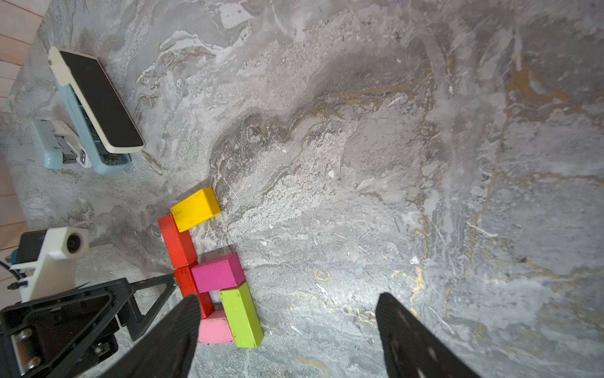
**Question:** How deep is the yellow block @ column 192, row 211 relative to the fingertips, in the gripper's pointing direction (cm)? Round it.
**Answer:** The yellow block @ column 192, row 211 is 13cm ahead.

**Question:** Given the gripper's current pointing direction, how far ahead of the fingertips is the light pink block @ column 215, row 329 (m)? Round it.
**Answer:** About 0.09m.

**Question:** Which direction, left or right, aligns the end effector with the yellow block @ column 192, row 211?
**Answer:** I'm going with left.

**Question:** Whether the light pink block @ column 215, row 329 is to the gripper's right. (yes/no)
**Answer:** no

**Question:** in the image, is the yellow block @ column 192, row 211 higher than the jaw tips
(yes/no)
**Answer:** Yes.

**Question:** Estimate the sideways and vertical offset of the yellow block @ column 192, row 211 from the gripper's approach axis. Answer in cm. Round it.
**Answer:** Move 11cm left and 4cm down.

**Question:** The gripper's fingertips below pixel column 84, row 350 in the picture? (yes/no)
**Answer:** No.

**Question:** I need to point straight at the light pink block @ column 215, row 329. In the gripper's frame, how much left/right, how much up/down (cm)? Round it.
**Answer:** It's 9cm left and 16cm down.

